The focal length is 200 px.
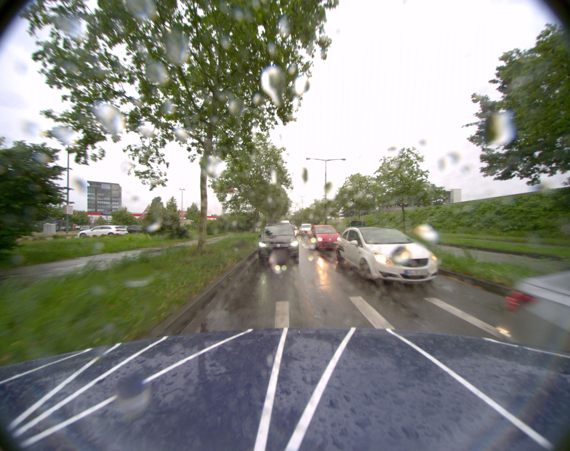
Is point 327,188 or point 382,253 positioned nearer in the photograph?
point 382,253

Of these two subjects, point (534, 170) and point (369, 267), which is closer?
point (369, 267)

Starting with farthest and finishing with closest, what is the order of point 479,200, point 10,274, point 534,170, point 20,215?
point 479,200, point 534,170, point 20,215, point 10,274

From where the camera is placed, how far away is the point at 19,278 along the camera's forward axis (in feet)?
20.3

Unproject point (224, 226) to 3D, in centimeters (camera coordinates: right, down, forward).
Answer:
(-1096, -17, 3550)

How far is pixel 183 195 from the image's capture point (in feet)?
193

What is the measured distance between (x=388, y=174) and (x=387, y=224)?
34.1 m

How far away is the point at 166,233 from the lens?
62.2 ft

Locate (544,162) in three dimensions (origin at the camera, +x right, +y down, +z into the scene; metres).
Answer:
(18.69, -4.73, 14.49)

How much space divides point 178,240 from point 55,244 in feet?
24.8

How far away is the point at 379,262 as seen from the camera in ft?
15.8

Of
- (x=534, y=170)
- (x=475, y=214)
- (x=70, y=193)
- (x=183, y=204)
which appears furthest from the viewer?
(x=183, y=204)

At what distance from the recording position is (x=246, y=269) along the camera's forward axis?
7.56 meters

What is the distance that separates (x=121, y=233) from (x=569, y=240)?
140ft

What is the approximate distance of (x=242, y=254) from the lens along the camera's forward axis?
9.38 metres

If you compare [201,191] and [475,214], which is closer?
[201,191]

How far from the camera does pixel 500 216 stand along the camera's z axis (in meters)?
26.8

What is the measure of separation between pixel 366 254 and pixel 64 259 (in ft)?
43.0

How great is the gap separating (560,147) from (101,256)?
31.9 metres

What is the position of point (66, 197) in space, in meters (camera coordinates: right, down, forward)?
(-9.08, -1.24, 8.29)

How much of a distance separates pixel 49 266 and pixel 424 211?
5418 centimetres

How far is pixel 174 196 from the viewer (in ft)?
111

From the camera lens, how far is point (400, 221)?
48.5 m
